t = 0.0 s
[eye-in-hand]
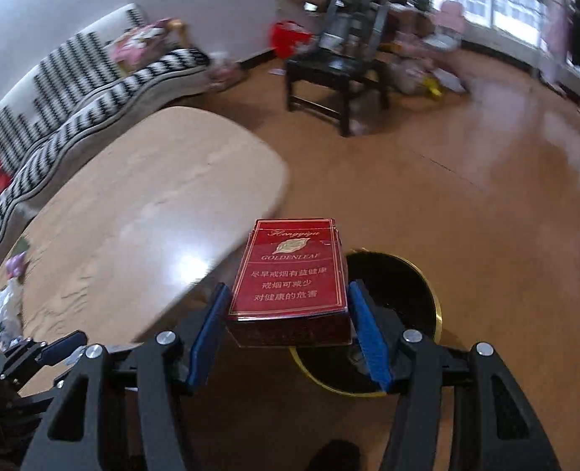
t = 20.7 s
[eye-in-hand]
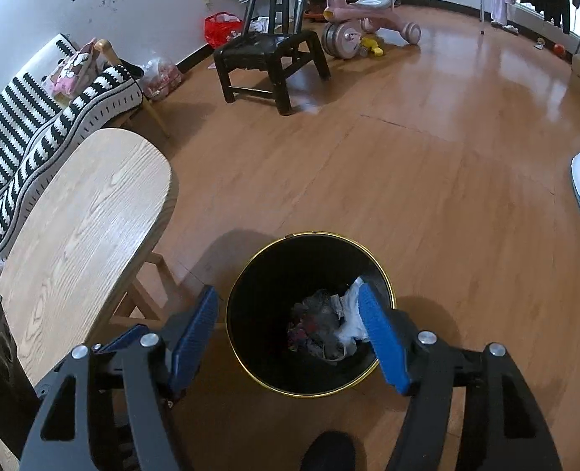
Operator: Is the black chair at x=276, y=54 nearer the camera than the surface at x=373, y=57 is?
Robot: Yes.
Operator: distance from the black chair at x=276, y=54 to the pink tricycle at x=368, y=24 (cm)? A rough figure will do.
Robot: ~92 centimetres.
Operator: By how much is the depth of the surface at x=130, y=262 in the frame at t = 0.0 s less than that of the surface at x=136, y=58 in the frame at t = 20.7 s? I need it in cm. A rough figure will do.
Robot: 98 centimetres.
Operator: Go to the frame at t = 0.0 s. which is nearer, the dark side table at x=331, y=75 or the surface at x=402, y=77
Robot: The dark side table at x=331, y=75.
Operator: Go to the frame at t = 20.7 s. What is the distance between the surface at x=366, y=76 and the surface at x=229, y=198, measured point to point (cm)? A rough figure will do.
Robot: ~84 centimetres.
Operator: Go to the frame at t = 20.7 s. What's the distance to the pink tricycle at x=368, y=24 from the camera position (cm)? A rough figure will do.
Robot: ~114 centimetres.
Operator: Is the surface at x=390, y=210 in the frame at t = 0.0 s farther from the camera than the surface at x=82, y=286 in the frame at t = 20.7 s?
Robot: Yes.
